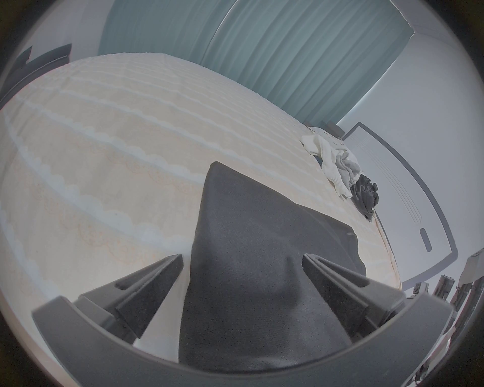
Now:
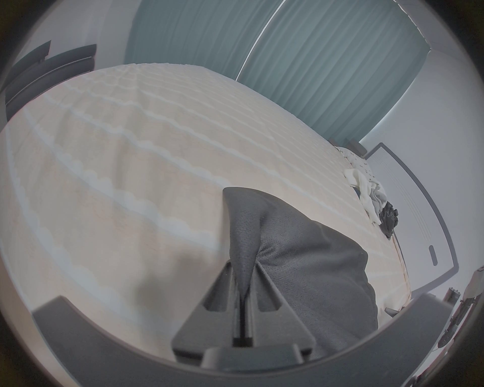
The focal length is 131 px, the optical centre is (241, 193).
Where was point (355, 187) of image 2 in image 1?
[315, 155]
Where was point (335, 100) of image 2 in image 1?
[306, 80]
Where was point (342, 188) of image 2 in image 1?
[288, 148]
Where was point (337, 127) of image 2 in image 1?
[311, 109]
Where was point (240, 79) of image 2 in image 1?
[205, 64]
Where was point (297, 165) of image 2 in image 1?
[194, 110]
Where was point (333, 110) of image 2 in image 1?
[305, 91]
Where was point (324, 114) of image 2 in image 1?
[295, 95]
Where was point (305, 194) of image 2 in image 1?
[173, 130]
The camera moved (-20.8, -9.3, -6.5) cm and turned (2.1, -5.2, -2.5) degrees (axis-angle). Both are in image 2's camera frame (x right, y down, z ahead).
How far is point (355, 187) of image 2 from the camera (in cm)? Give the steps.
Same point in image 1: (315, 155)
Lens distortion: too large to triangulate
Depth: about 52.3 cm
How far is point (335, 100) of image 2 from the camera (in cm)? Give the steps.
Same point in image 1: (306, 80)
Lens distortion: too large to triangulate
Depth: about 105.8 cm
